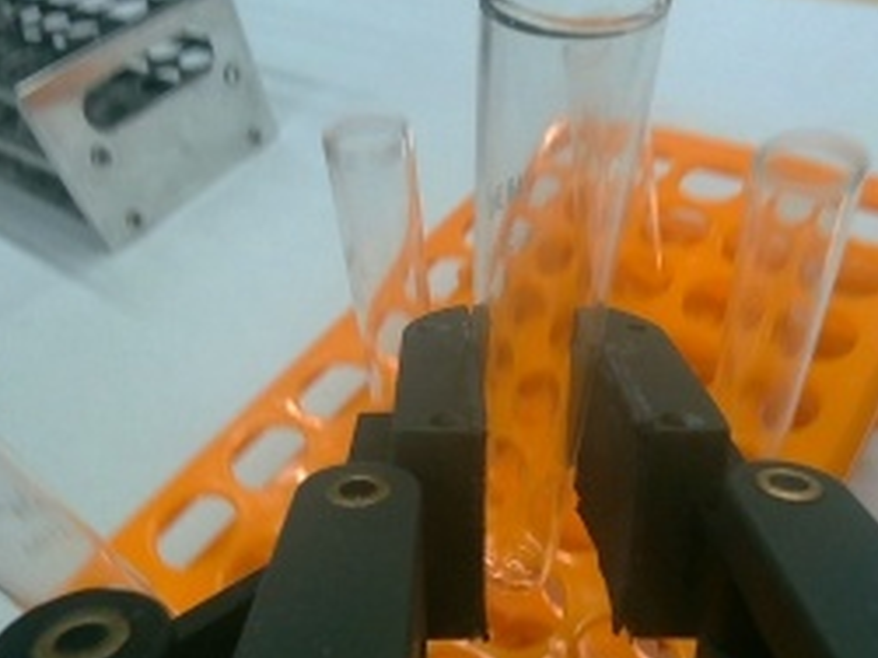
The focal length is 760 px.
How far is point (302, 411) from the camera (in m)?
0.181
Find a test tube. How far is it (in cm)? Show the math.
Position in the image: (795, 299)
Edges: (731, 278), (826, 304)
Apparent span = √((826 - 731)² + (304 - 278)²) = 98 px
Physical span ≈ 1.5 cm
Distance = focal length × physical span / apparent span = 760 × 1.5 / 98 = 11.6 cm
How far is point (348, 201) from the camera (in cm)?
13.1
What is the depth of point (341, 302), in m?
0.280
